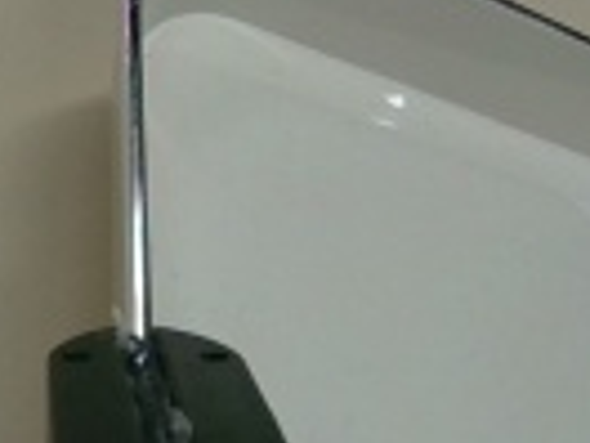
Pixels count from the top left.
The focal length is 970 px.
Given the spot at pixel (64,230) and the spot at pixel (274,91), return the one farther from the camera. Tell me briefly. It would be the spot at pixel (274,91).
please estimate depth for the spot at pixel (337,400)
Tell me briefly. Estimated at 164 mm.
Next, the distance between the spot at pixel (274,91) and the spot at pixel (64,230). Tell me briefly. About 58 mm apart.
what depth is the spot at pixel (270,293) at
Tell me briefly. Maybe 168 mm.
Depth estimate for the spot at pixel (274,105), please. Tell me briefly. I'd say 188 mm.
